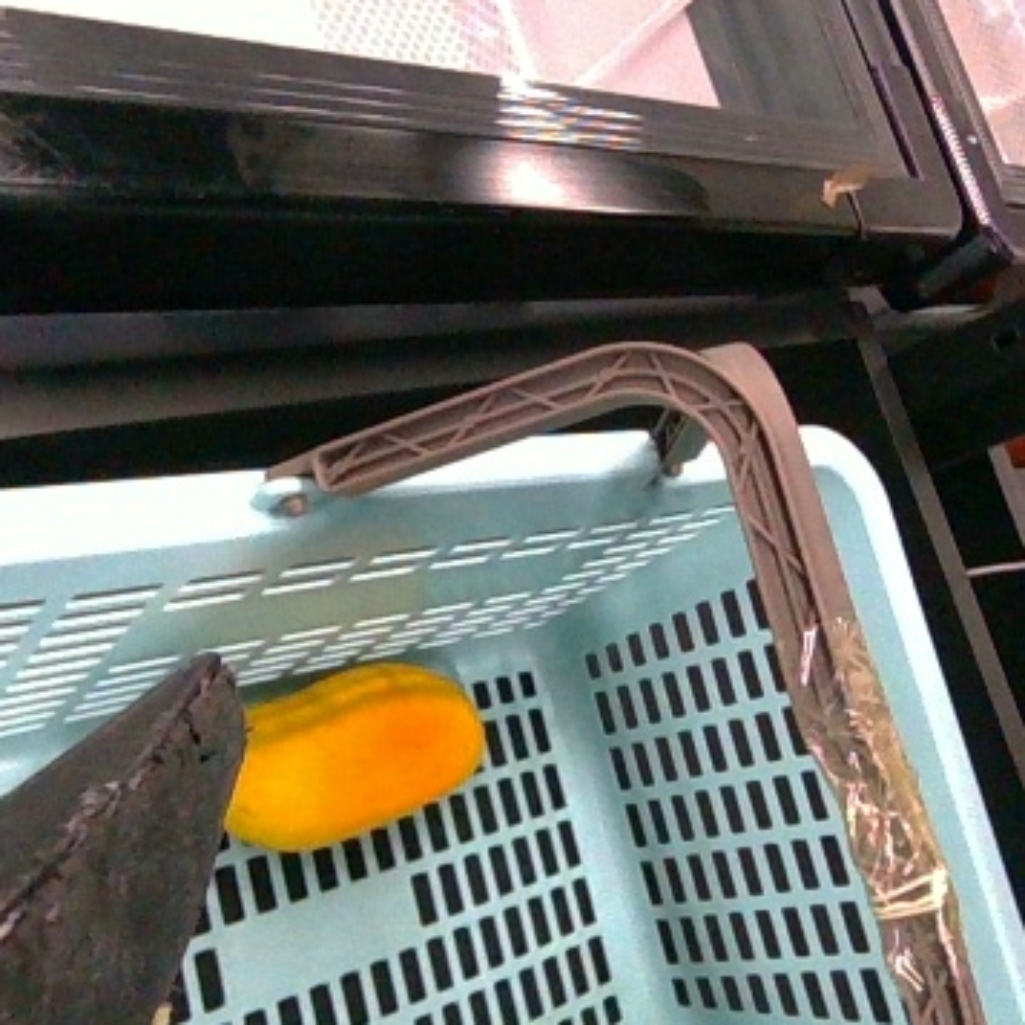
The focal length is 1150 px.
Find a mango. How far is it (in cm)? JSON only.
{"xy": [351, 756], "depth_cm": 44.1}
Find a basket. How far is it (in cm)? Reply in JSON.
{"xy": [624, 704], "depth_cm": 55.6}
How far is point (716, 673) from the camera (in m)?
0.514
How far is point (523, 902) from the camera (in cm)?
52.9
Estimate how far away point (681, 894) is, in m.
0.539
